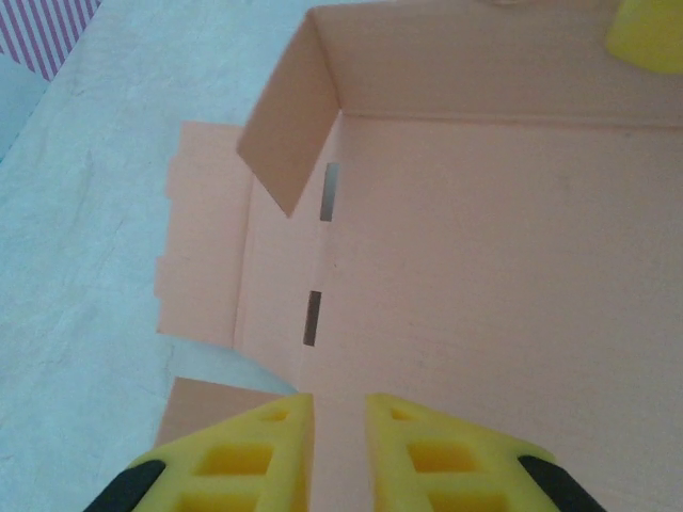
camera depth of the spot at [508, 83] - 11 cm
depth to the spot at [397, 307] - 14 cm
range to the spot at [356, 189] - 14 cm
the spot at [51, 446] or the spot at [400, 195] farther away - The spot at [51, 446]
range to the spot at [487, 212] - 13 cm
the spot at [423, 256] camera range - 14 cm
